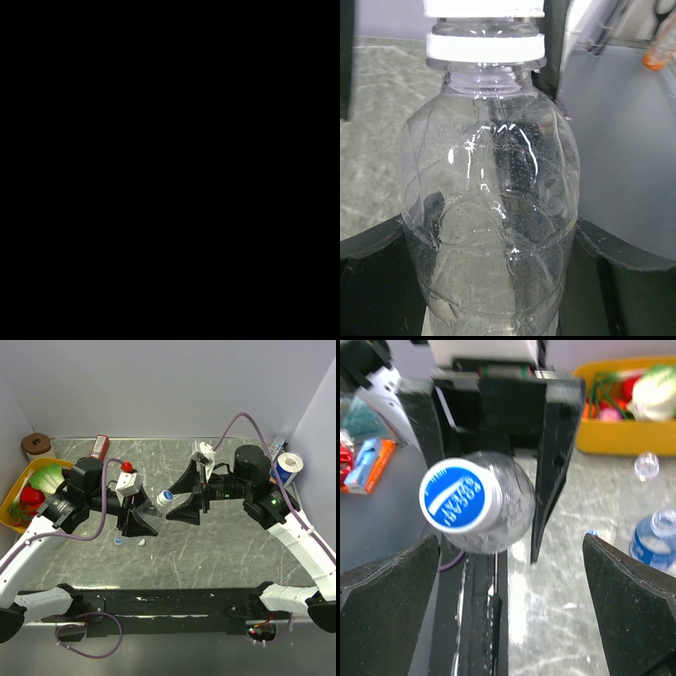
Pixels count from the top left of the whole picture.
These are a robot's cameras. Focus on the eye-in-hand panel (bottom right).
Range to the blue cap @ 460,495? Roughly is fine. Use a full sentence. The camera is separated from the blue cap @ 460,495 by 109 millimeters.
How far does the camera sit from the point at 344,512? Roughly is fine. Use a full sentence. From where the picture was taken, the point at 344,512 is about 756 millimeters away.
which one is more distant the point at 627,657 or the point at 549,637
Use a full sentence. Between the point at 549,637 and the point at 627,657, the one that lies farther from the camera is the point at 549,637.
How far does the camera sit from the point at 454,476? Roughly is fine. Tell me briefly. The point at 454,476 sits 109 millimeters from the camera.
